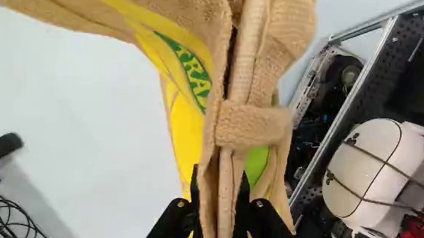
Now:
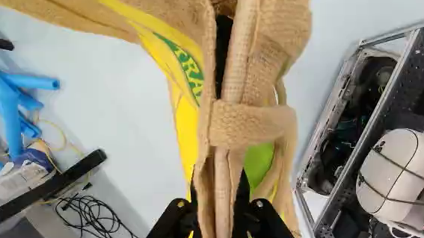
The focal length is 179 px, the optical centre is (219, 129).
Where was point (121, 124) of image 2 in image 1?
[46, 102]
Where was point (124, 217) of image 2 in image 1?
[42, 223]
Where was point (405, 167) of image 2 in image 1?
[387, 161]
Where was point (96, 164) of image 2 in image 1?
[7, 152]
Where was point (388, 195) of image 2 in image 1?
[365, 195]
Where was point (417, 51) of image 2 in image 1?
[394, 39]
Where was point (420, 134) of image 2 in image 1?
[401, 125]
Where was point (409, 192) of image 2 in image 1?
[388, 191]
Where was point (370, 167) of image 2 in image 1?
[342, 163]
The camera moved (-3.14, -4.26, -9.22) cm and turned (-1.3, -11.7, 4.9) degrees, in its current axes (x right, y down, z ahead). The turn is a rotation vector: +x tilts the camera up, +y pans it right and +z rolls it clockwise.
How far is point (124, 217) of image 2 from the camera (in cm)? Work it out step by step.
In image 1: (42, 223)
Lens distortion: too large to triangulate
Depth ≈ 101.4 cm
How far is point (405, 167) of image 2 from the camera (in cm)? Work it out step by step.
In image 1: (387, 161)
Lens distortion: too large to triangulate
Depth ≈ 26.4 cm
